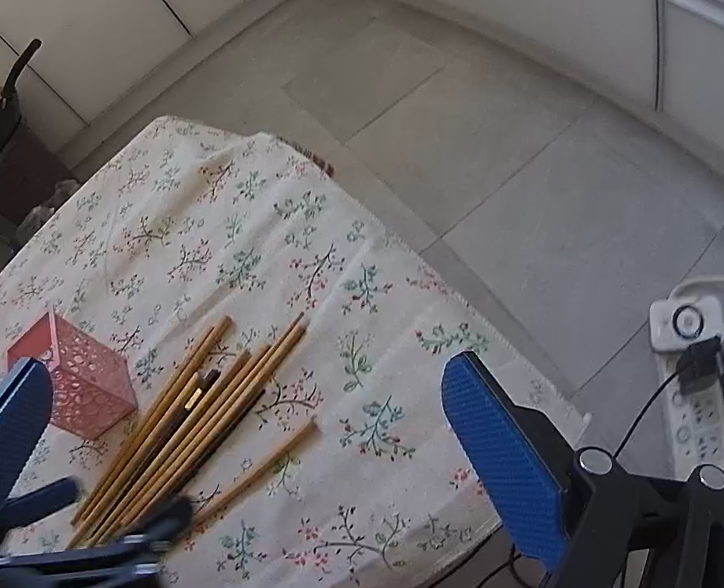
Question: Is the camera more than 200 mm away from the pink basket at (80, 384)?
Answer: Yes

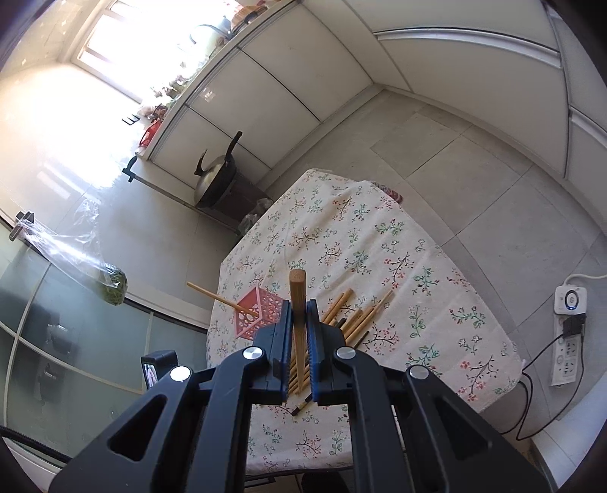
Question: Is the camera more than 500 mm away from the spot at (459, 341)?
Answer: No

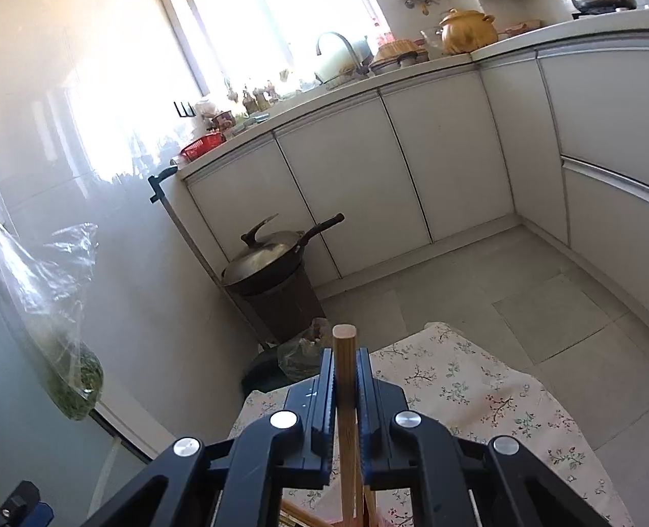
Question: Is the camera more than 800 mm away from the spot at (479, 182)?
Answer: Yes

